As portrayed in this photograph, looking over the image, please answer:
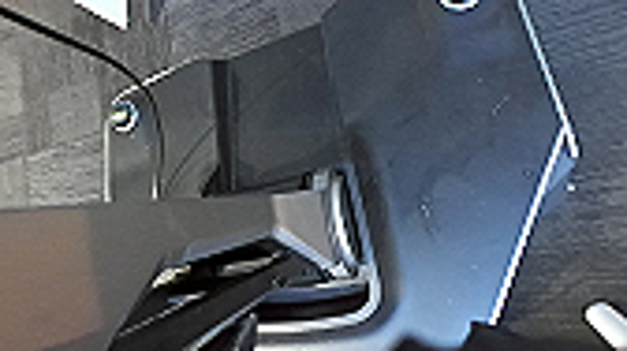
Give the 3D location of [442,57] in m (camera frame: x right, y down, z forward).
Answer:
(0.165, -0.144, 0.388)

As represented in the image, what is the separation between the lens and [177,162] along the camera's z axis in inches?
20.05

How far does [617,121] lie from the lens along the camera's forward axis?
52.9cm

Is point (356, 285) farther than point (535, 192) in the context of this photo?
Yes

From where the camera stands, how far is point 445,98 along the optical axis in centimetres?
37.9

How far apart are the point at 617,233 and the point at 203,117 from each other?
0.701 meters

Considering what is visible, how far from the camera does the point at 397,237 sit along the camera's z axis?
0.372 m

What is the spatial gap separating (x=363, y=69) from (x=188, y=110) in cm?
28.1

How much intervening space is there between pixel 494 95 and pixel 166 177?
46.5cm

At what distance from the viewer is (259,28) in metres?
0.789

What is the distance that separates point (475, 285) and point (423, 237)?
7.0 cm

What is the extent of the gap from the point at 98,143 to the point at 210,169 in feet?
2.218

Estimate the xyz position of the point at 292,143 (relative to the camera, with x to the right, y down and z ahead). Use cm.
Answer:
(-1.7, -5.0, 47.0)

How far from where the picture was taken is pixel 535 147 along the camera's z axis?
340mm

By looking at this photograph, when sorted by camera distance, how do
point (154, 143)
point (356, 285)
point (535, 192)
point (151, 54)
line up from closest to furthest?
point (535, 192) < point (356, 285) < point (154, 143) < point (151, 54)

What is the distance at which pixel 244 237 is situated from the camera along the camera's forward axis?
0.199 meters

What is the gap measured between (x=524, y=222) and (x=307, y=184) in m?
0.226

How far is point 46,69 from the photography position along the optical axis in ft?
3.388

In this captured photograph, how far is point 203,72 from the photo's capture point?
0.520m

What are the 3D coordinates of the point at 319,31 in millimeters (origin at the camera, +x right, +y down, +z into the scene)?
(23, -228, 506)

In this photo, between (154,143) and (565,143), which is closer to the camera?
(565,143)

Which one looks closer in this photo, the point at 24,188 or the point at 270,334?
the point at 270,334

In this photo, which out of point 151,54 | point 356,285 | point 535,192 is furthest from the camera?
point 151,54
